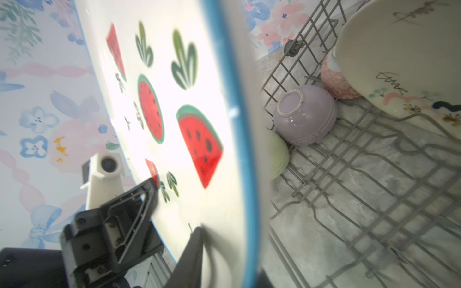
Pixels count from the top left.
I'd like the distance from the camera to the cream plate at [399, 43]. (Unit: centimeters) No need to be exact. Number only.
16
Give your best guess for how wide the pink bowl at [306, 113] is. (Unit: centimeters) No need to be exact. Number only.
10
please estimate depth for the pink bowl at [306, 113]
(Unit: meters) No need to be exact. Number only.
0.28
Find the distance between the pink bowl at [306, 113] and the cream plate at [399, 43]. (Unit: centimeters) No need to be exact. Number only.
13
